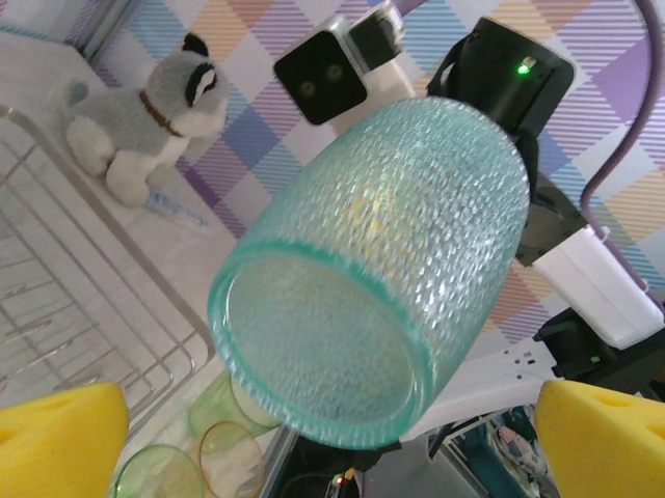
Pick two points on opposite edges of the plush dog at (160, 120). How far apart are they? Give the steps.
True size ≈ 22.8 cm
Endpoints: (75, 158), (229, 91)
Apparent size = sqrt((229 - 75)^2 + (158 - 91)^2) = 168 px
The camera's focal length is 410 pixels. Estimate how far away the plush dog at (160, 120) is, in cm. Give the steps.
Distance = focal length * true size / apparent size = 410 * 22.8 / 168 = 55.6 cm
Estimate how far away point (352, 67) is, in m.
0.20
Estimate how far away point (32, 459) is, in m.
0.07
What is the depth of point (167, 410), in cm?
43.8
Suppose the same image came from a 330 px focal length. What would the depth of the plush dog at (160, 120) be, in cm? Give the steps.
Distance = focal length * true size / apparent size = 330 * 22.8 / 168 = 44.8 cm
